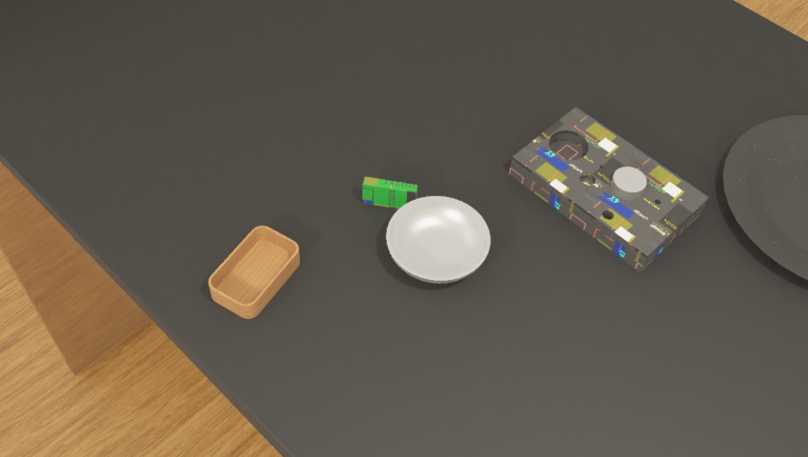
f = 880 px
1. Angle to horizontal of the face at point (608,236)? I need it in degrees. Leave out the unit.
90
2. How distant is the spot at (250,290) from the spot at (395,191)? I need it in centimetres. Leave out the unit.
17.5
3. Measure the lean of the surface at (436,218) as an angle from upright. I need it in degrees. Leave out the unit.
54
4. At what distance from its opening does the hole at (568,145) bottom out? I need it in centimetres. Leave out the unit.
1.6
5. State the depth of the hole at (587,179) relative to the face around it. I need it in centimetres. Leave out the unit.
0.7
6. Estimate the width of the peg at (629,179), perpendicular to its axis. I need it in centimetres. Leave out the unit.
3.4
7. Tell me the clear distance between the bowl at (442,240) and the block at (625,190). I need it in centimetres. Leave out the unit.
8.0
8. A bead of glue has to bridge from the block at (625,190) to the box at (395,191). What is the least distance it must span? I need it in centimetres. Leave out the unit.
10.8
